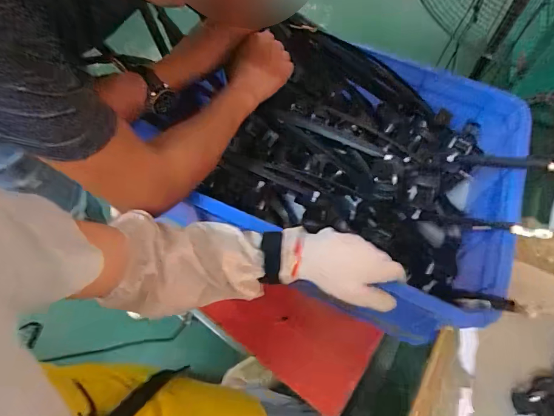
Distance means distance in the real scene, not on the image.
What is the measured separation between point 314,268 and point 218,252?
4.24 inches

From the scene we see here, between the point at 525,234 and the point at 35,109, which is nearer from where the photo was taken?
the point at 35,109

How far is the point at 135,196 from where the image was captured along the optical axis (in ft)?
1.427

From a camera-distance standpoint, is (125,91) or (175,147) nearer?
(175,147)

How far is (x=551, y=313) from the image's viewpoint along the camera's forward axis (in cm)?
59.9

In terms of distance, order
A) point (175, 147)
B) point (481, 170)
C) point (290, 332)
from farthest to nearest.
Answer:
point (481, 170) → point (290, 332) → point (175, 147)

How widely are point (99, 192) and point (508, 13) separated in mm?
1231

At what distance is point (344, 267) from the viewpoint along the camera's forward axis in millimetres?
408

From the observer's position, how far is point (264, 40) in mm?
576

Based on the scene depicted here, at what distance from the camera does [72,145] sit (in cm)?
33.1

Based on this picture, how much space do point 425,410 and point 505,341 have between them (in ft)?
0.697

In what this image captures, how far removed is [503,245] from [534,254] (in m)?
0.211

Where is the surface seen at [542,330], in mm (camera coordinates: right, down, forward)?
(447, 205, 595)

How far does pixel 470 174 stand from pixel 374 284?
37.9 cm

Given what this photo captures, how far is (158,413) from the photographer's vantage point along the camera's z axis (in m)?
0.482

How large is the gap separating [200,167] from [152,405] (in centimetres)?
31.2

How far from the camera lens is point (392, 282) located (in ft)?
1.430

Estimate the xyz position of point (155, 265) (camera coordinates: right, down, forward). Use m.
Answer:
(-0.127, 0.060, 0.385)

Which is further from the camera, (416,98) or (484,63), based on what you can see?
(484,63)

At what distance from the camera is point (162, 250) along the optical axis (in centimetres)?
39.0

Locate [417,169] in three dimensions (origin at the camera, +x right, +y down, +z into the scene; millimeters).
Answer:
(236, -66, 590)

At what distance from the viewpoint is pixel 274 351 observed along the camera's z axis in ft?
1.923

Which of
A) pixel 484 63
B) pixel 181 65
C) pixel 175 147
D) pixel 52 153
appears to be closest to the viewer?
pixel 52 153
